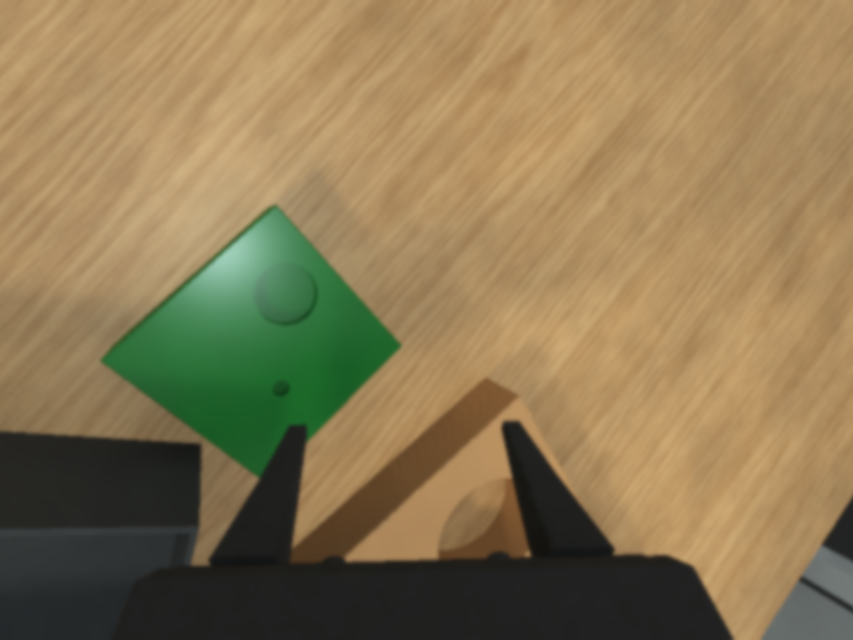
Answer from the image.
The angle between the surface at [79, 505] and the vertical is 0 deg.
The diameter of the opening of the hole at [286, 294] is 2.1 centimeters.
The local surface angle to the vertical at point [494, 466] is 90 deg.
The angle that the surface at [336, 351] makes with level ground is 0 deg.
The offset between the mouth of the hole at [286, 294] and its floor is 0.4 centimeters.
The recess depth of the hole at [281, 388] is 0.4 centimeters.
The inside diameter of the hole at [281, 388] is 0.6 centimeters.
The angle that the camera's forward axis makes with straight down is 30 deg.
